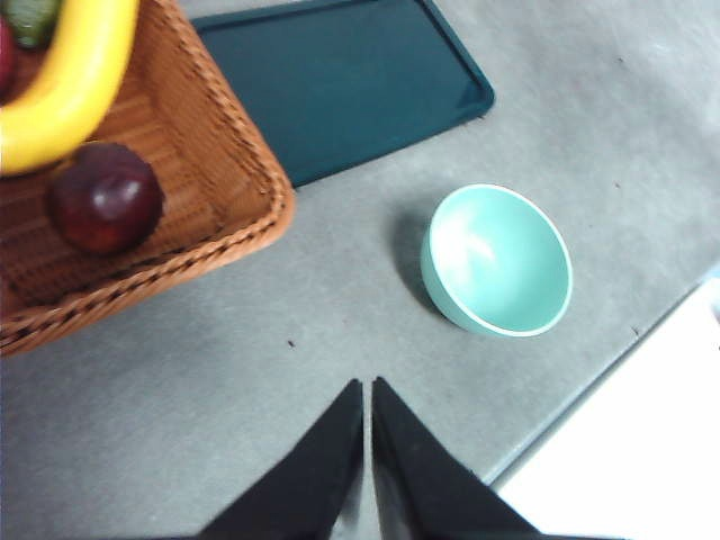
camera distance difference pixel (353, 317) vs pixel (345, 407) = 27.0 cm
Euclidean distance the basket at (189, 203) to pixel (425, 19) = 32.3 cm
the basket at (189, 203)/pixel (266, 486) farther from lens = the basket at (189, 203)
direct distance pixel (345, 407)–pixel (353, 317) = 27.0 cm
